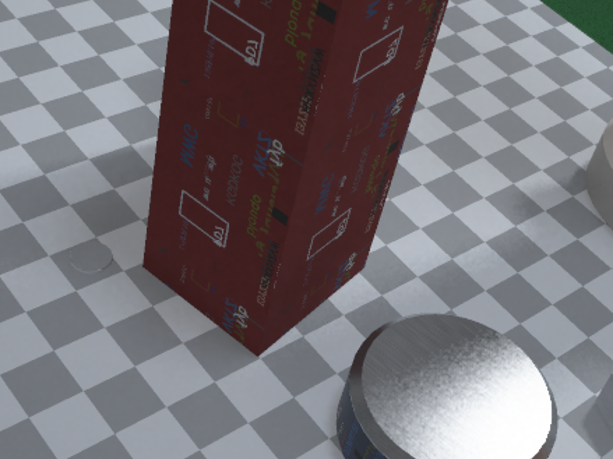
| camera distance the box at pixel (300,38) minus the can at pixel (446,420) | -6cm |
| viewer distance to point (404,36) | 39cm |
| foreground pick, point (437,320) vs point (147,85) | point (437,320) |
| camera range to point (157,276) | 48cm |
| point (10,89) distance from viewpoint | 55cm |
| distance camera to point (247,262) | 43cm |
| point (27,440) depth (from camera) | 41cm |
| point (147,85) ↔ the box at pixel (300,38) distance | 24cm |
